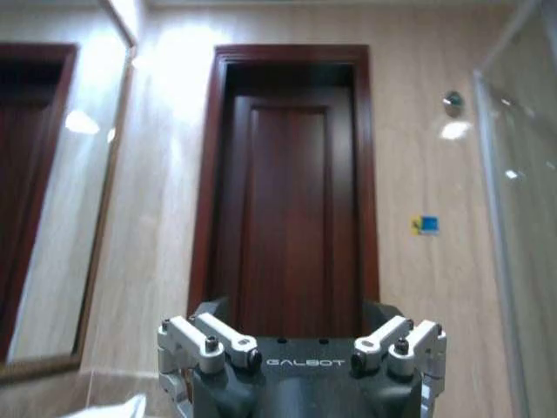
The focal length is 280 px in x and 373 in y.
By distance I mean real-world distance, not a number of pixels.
| distance between the spot at (399, 252) and the spot at (535, 174) | 52 centimetres |
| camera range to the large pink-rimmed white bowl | not in view |
| beige tiled wall (x, y) | (165, 200) |
| small blue sticker position in the image | (426, 226) |
| dark reddish-brown door visible | yes |
| the spot at (473, 102) distance from lens | 135 centimetres |
